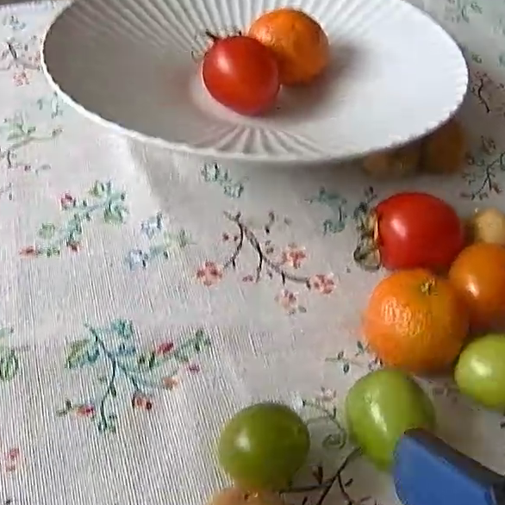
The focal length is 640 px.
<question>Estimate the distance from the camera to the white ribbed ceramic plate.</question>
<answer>12.5 inches</answer>
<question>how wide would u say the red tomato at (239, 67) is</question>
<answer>1.5 inches</answer>
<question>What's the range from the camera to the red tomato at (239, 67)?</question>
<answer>11.3 inches</answer>
